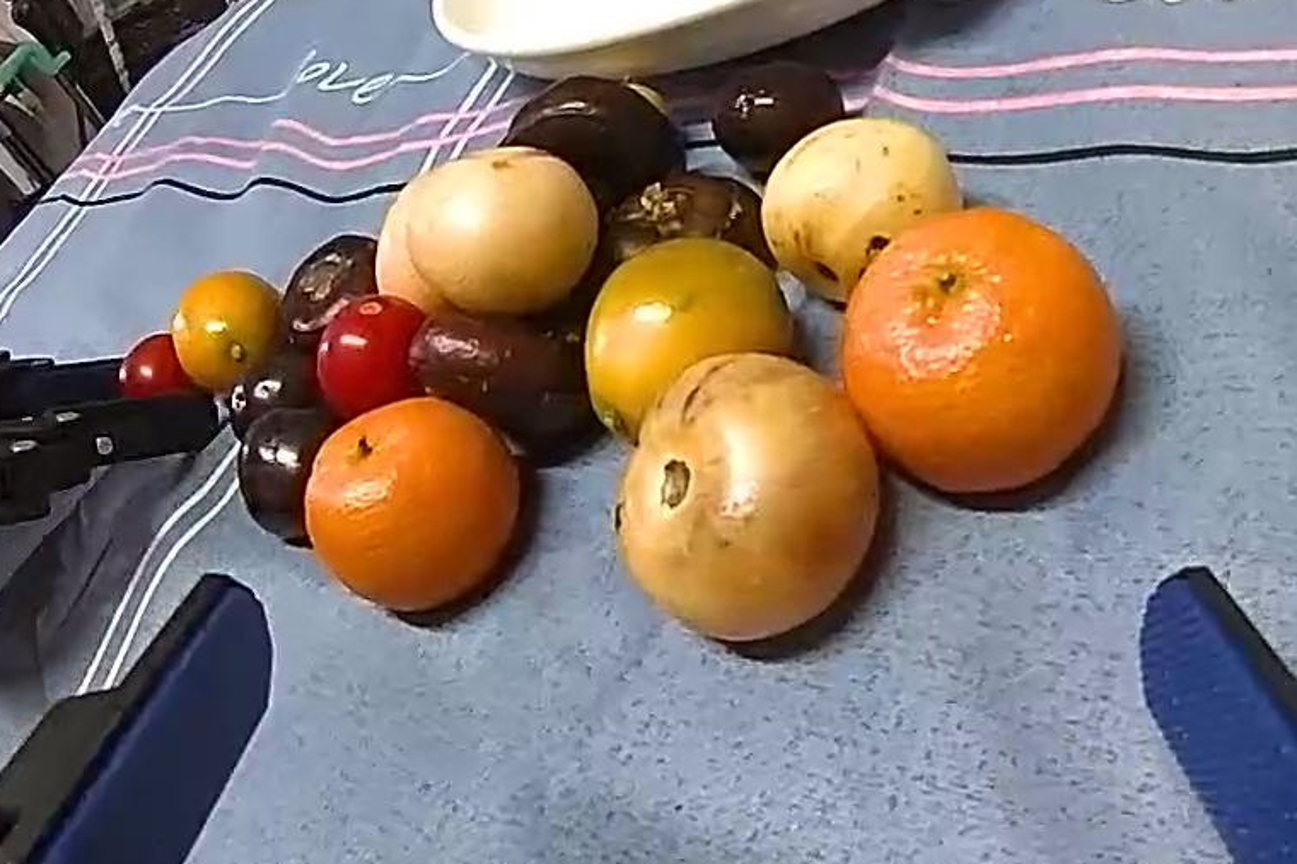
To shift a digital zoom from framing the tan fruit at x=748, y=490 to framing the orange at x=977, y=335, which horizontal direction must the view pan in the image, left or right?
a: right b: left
a
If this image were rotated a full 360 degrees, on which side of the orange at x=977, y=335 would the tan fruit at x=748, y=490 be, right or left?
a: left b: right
a
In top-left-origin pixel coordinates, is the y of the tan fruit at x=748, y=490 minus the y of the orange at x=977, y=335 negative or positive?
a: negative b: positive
b
